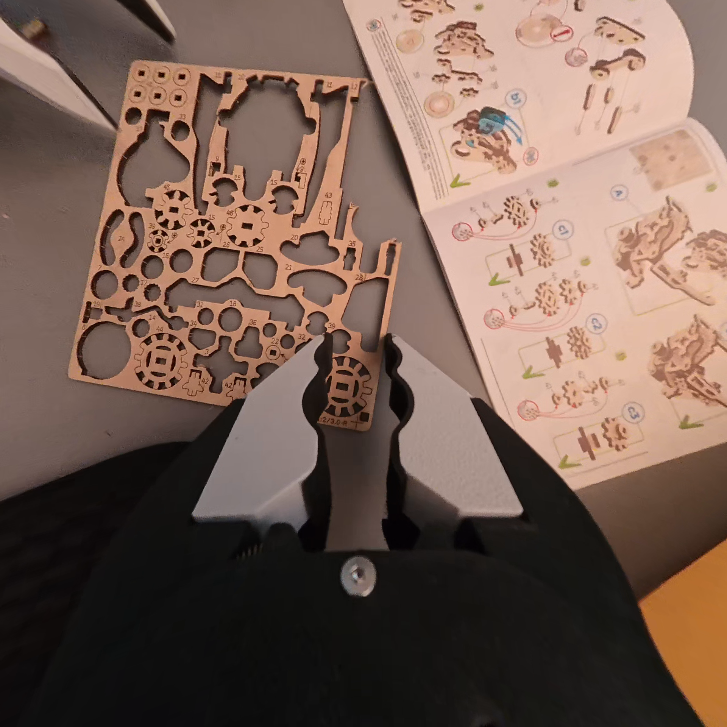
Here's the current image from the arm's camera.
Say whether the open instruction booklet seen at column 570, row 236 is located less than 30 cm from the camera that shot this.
Yes

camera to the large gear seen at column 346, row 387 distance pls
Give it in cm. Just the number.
15.7

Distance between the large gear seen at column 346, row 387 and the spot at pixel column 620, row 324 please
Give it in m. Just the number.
0.138

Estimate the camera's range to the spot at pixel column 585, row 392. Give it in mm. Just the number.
148

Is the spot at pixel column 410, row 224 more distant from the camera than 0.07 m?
Yes

